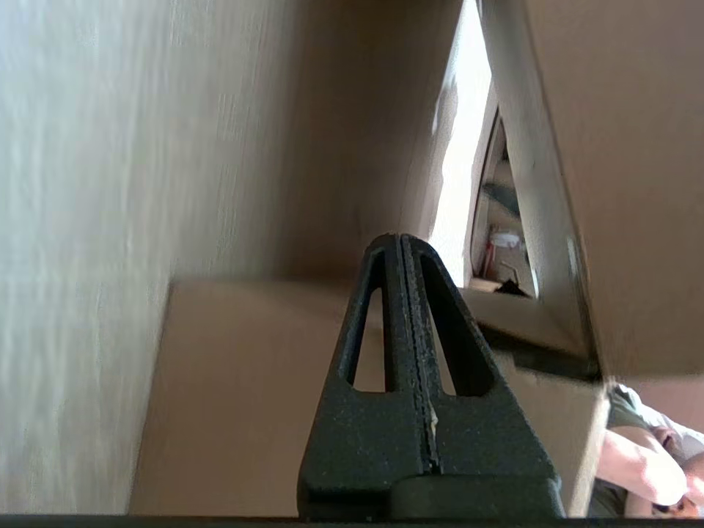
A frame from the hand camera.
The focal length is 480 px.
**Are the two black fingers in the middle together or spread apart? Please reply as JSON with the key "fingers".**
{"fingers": "together"}

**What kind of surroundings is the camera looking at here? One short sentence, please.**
It's a close-up view among plain brown and greyish panels, with a cluttered area visible through a gap.

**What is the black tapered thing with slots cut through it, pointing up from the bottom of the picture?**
The gripper's fingers

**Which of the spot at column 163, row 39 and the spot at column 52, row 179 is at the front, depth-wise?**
The spot at column 52, row 179.

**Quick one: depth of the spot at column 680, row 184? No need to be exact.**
Around 144 mm.

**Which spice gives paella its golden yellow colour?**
Saffron

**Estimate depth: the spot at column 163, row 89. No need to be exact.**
Around 156 mm.

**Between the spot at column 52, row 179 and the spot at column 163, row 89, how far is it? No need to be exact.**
Around 49 mm.

